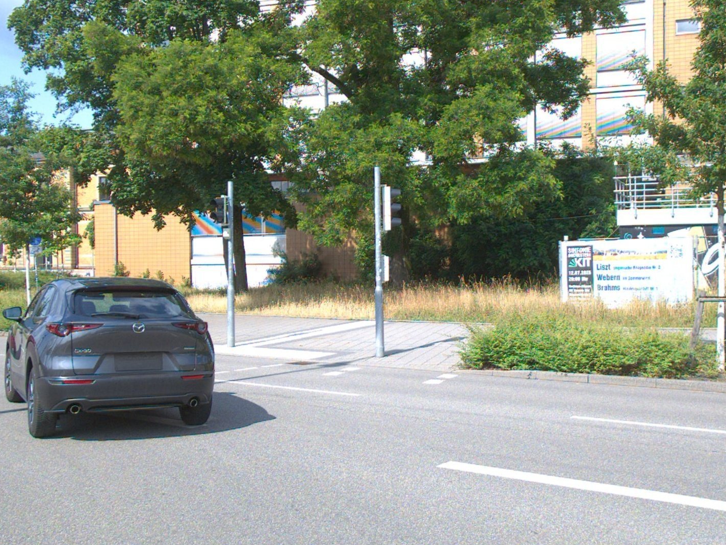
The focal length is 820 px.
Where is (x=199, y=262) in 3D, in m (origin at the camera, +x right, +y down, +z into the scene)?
(-8.73, -0.50, 43.94)

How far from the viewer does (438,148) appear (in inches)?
972

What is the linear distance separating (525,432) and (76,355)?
14.5 feet

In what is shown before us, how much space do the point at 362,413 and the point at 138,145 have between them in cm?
1597

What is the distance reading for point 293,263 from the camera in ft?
136

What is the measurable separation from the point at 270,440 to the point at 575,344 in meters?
6.53

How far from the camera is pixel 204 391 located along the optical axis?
7768 millimetres

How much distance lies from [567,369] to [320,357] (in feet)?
16.7

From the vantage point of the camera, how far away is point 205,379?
784 cm

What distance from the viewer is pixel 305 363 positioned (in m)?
15.3

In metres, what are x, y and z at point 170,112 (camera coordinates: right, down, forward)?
(-5.44, -4.32, 23.28)

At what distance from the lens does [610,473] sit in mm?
6524

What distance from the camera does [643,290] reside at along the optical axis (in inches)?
792

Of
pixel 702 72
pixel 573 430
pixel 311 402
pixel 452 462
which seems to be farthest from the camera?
pixel 702 72

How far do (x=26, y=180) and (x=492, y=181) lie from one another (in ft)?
44.2

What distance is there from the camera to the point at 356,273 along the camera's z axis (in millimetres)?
40563

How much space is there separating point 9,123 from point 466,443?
20014 millimetres

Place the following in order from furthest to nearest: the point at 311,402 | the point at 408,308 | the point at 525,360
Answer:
the point at 408,308, the point at 525,360, the point at 311,402

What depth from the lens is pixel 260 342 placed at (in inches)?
747

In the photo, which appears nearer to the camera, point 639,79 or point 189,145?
point 639,79

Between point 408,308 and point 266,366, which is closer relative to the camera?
point 266,366

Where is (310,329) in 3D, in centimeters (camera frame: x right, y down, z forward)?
(-137, 140, 2134)

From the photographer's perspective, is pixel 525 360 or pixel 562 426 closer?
pixel 562 426
